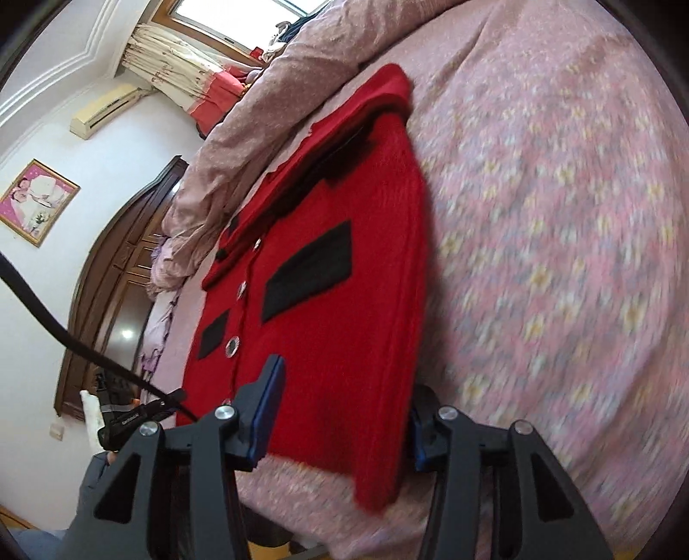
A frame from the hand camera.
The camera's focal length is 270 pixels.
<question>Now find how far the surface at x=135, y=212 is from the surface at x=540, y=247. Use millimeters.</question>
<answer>2096 mm</answer>
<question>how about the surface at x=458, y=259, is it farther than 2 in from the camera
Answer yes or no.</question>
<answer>yes</answer>
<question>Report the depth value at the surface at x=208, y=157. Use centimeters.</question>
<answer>55.3 cm</answer>
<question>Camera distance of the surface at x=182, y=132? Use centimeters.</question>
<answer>193.6 cm</answer>
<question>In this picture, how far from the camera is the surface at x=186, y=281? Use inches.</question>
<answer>38.5 in</answer>
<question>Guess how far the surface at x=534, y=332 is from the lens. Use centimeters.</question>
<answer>7.4 cm</answer>
